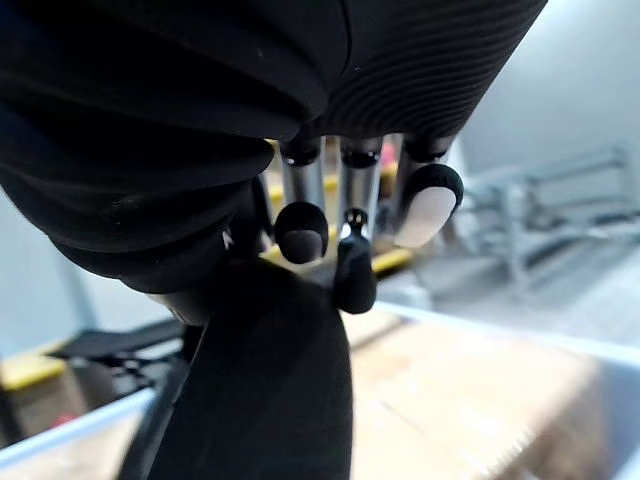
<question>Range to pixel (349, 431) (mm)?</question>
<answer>approximately 80 mm</answer>
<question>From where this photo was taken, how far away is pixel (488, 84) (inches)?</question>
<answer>approximately 3.2 in</answer>
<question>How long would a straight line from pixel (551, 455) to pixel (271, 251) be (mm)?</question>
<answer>approximately 195 mm</answer>
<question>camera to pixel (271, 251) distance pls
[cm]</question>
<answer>approximately 13.4 cm</answer>
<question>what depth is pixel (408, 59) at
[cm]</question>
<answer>approximately 6.4 cm</answer>
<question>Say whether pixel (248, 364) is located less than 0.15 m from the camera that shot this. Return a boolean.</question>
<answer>true</answer>
